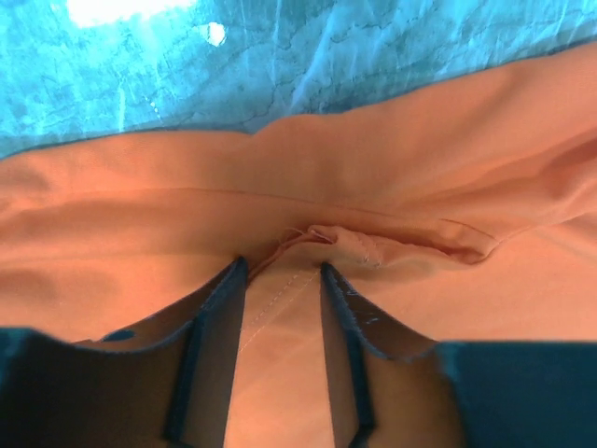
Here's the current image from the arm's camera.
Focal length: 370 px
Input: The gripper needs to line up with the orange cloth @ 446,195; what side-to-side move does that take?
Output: right by 0.064m
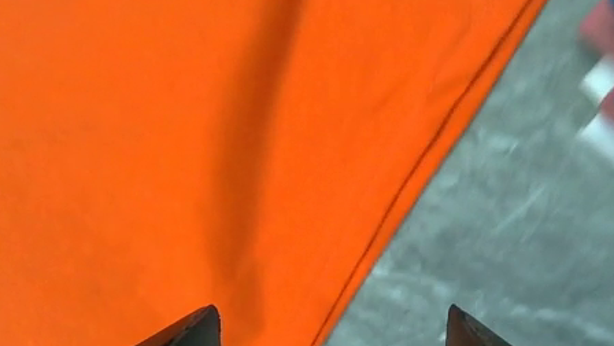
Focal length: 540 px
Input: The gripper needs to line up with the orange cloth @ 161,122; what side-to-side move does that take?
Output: left by 0.074m
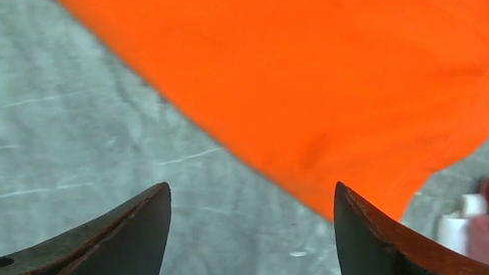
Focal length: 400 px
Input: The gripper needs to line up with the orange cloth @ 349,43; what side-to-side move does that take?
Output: right by 0.049m
